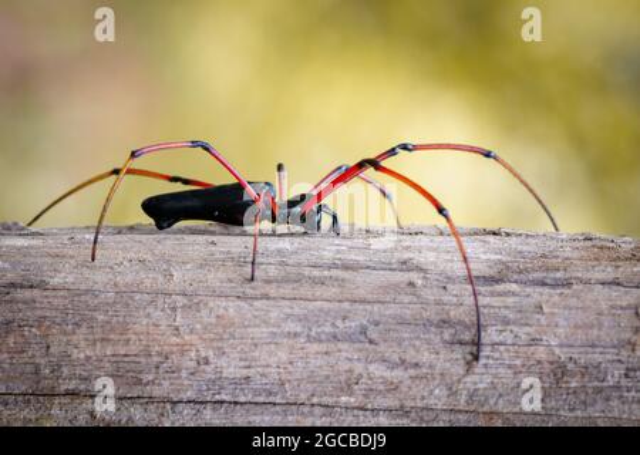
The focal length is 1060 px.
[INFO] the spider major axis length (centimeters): 10.3
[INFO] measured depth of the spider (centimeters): 22.0
